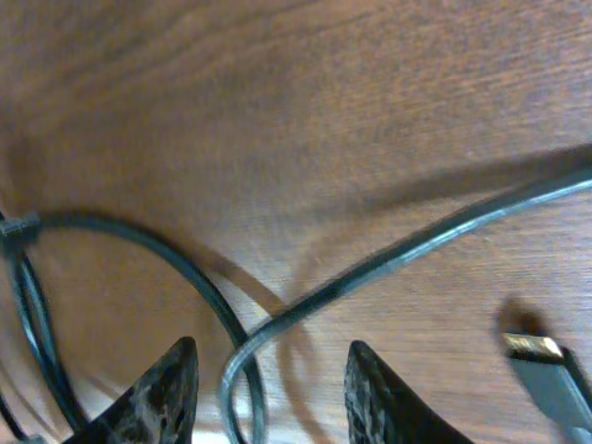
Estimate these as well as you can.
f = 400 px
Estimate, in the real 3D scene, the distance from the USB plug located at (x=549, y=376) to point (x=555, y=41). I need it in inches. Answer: 3.5 in.
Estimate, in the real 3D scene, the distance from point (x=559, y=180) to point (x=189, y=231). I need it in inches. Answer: 4.5 in.
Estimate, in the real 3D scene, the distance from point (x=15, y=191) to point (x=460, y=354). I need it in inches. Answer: 7.7 in.
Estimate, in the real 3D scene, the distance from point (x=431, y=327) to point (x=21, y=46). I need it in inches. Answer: 7.0 in.
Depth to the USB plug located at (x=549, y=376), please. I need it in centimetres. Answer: 11.7 cm.
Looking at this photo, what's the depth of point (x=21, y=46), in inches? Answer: 5.7 in.
